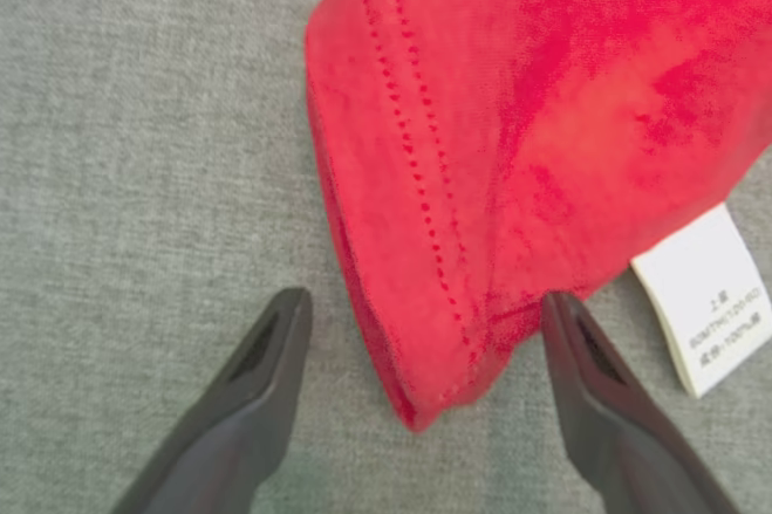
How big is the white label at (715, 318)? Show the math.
Actual size ~ 3.1 cm
Opposite edges: (675, 233), (738, 366)
Size in the image = sqrt((738 - 675)**2 + (366 - 233)**2) = 147 px
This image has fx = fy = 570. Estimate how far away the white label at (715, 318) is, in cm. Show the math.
Distance from the camera = focal length * actual size / size in the image = 570 * 3.1 / 147 = 12.0 cm
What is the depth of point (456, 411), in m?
0.111
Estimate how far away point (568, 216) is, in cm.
11.2
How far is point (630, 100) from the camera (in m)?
0.119
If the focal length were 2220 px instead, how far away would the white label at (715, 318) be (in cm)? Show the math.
Distance from the camera = focal length * actual size / size in the image = 2220 * 3.1 / 147 = 46.8 cm
